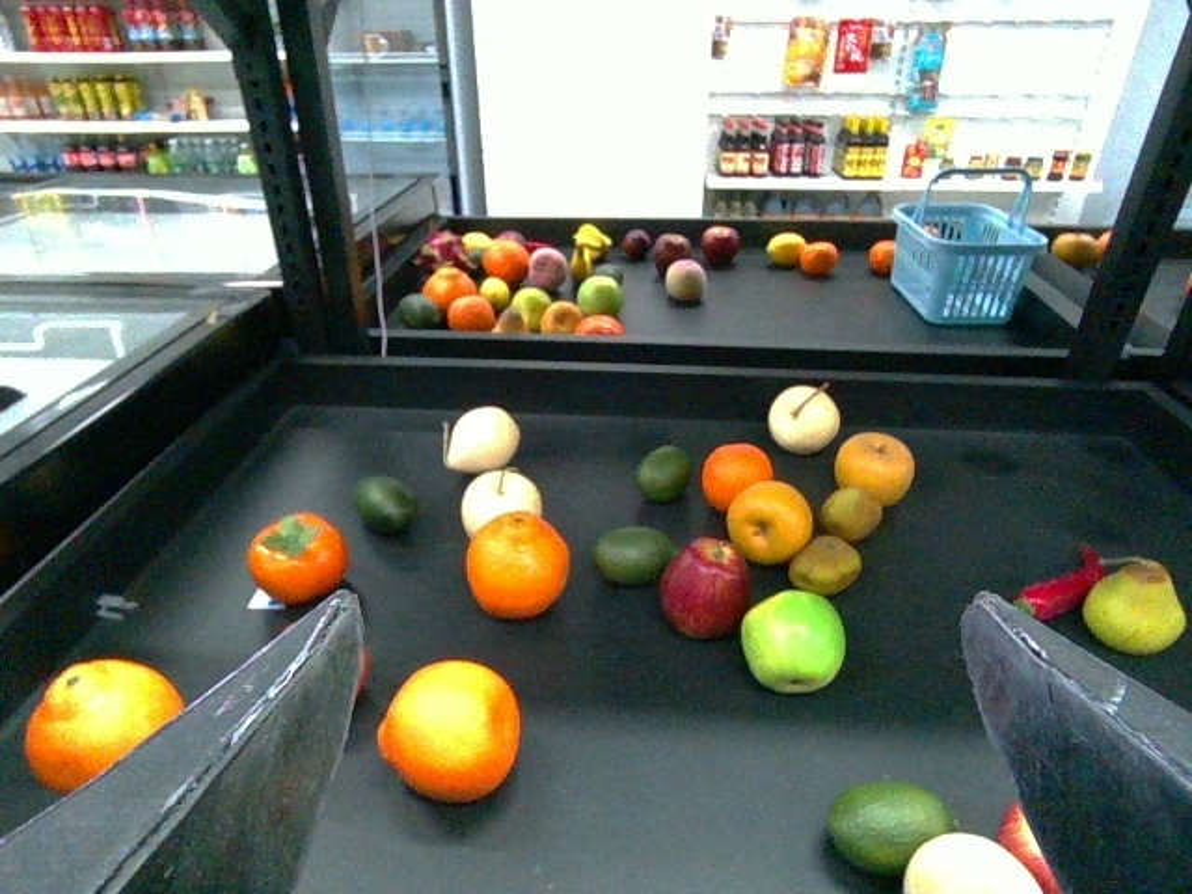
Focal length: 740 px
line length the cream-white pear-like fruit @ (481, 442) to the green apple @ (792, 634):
44.5 cm
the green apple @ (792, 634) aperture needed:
8.2 cm
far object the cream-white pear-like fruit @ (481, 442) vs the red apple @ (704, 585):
the cream-white pear-like fruit
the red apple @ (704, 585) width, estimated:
8.1 cm
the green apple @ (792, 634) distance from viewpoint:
59.1 cm
